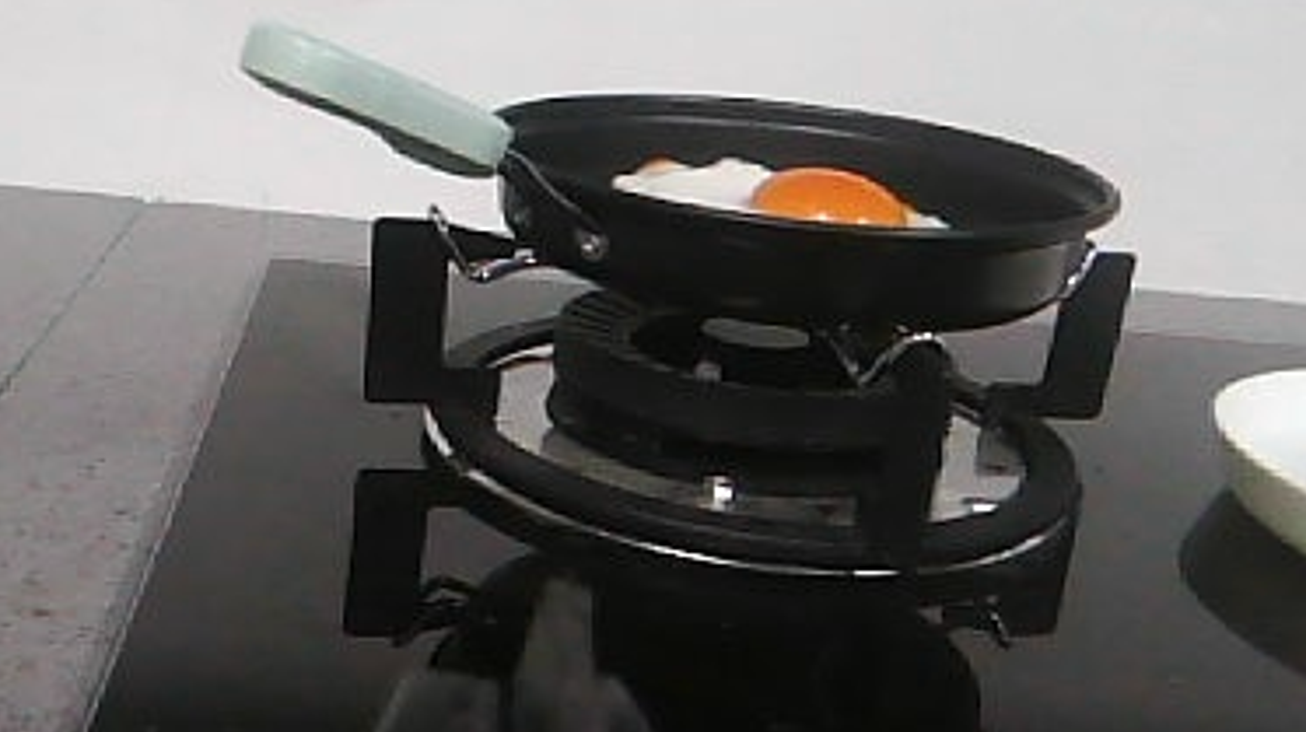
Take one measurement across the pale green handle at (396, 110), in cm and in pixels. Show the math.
Physical span ~ 6.1 cm
Endpoints: (247, 46), (501, 156)
Span in pixels = sqrt((501 - 247)**2 + (156 - 46)**2) = 277 px
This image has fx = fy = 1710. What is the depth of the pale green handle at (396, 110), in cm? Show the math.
Depth = focal length * physical span / span in pixels = 1710 * 6.1 / 277 = 37.7 cm
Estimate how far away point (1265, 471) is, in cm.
43.7
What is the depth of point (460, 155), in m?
0.374
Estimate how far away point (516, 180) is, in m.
0.398
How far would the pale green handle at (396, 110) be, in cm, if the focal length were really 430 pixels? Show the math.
Depth = focal length * physical span / span in pixels = 430 * 6.1 / 277 = 9.5 cm
